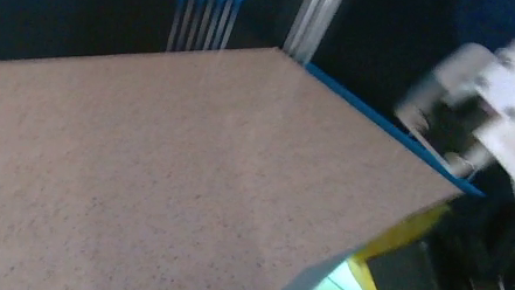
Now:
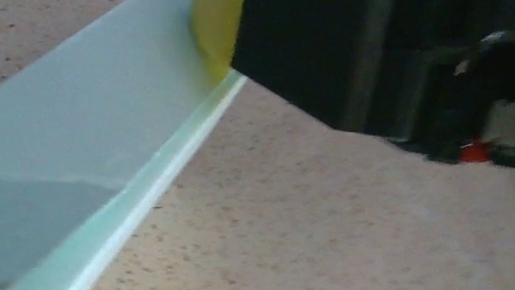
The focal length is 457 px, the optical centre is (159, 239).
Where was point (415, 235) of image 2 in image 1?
out of view
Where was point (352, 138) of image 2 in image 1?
out of view
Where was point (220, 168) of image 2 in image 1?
out of view
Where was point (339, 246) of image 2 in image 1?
out of view
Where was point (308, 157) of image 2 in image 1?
out of view
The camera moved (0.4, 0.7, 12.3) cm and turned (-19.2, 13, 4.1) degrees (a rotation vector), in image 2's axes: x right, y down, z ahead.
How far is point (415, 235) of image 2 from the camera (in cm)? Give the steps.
Match in image 1: out of view, so can't triangulate
Depth by eye ~ 31.3 cm
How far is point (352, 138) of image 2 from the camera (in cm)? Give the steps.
Match in image 1: out of view, so can't triangulate
Depth by eye ~ 33.6 cm
